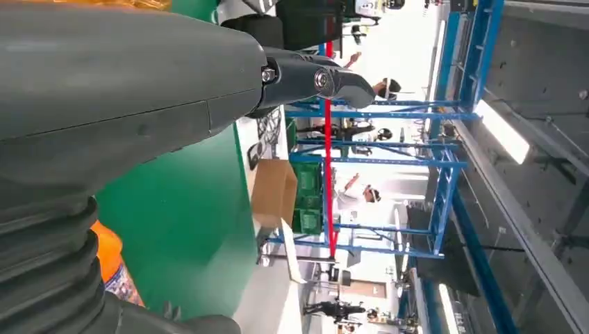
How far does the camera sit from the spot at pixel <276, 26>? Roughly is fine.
Roughly 73 cm
